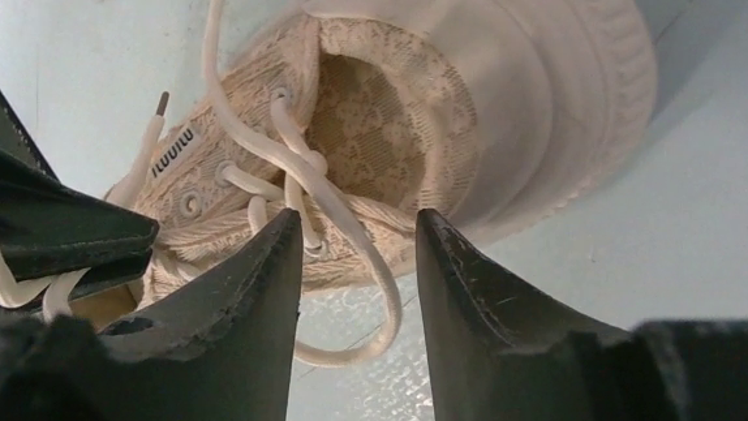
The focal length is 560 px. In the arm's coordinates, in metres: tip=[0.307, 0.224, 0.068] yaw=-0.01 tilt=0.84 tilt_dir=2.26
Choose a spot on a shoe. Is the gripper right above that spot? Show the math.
Shoe: pixel (493, 73)
Spot straight below the gripper: (381, 206)
Offset right in the picture ≈ 0.032 m
Offset up in the picture ≈ 0.039 m
Picture right, in the arm's axes = (cos(yaw), sin(yaw)) = (cos(-0.01), sin(-0.01)) = (1.000, -0.010)
Picture up, in the arm's axes = (-sin(yaw), cos(yaw)) = (0.010, 1.000)
Move = offset right × picture right + offset up × picture up = 0.032 × (1.000, -0.010) + 0.039 × (0.010, 1.000) = (0.032, 0.039) m
Goal = tip + move = (0.307, 0.224) + (0.032, 0.039) = (0.339, 0.263) m
Distance to move = √(0.032² + 0.039²) = 0.050 m
Lined up (within 0.02 m)? 0.050 ≥ 0.02, so no
